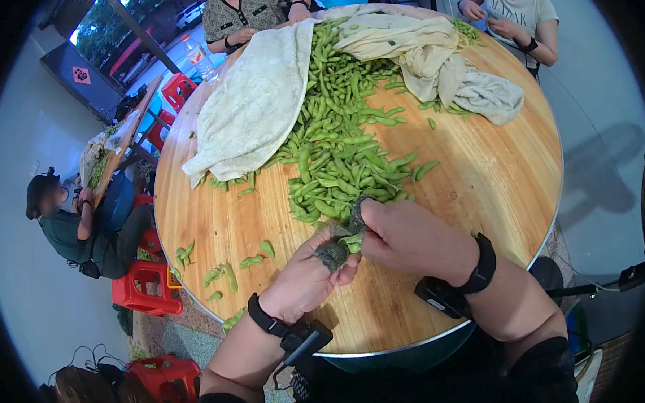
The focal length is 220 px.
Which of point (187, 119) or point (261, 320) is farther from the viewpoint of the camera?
point (187, 119)

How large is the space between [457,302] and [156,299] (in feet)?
5.373

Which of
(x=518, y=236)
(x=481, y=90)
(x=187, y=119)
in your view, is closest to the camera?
(x=518, y=236)

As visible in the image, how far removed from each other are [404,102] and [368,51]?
4.74 inches

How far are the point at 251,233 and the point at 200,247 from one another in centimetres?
12.8

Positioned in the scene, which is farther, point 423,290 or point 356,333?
point 356,333

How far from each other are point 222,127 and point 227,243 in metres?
0.212

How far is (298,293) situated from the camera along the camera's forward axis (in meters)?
0.223

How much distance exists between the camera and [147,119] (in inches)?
48.46

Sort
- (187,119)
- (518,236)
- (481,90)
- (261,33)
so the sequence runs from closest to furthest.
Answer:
1. (518,236)
2. (481,90)
3. (261,33)
4. (187,119)

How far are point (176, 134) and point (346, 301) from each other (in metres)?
0.714

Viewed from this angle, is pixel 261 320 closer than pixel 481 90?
Yes

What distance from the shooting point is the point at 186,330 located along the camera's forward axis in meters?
1.128

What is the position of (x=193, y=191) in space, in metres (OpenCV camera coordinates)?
(-0.300, -0.024, 0.453)

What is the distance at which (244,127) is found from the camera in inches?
14.10

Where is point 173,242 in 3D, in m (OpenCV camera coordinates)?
(-0.340, 0.092, 0.417)

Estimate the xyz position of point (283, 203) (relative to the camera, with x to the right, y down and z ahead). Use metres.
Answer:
(-0.065, 0.003, 0.363)

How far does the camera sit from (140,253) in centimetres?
150.4

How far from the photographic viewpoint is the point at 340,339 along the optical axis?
0.256m

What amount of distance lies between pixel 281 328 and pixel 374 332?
12.0 cm

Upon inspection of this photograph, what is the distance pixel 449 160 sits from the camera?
30.8 cm

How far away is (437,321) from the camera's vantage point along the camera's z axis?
8.97 inches

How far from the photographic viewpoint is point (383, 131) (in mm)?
364
